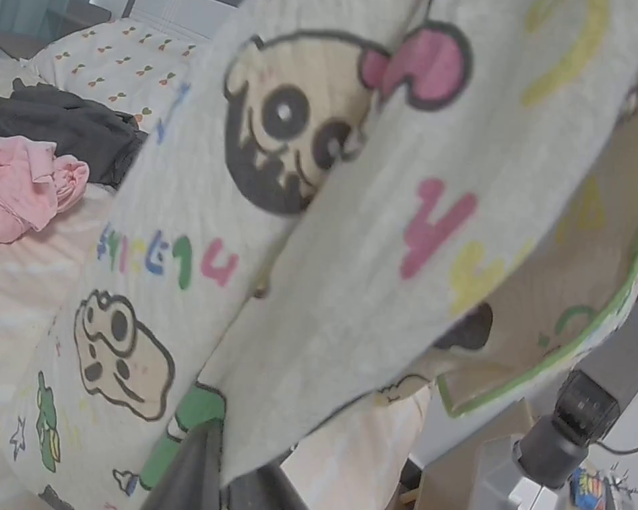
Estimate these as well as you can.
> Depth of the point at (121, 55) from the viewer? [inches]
30.7
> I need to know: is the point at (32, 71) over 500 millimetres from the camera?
yes
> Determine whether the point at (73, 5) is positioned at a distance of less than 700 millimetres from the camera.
no
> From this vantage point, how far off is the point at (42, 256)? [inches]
12.9
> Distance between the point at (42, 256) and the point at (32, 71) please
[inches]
33.4
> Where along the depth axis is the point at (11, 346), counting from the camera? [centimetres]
23.1
